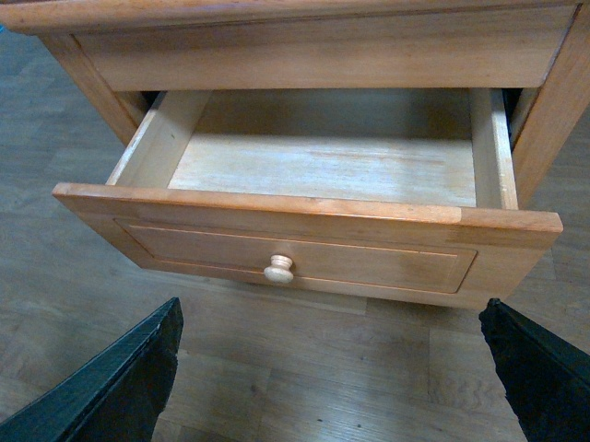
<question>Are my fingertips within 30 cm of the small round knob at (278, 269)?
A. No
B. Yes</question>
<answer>B</answer>
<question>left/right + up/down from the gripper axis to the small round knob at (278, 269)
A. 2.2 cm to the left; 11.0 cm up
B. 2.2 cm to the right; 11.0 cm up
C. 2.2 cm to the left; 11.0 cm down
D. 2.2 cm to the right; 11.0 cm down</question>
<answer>C</answer>
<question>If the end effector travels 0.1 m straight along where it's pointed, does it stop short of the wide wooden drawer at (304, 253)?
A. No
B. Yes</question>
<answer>B</answer>
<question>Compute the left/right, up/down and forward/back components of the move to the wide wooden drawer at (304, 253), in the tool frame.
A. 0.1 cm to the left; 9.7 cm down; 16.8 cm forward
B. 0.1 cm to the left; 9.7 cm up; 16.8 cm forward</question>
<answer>A</answer>
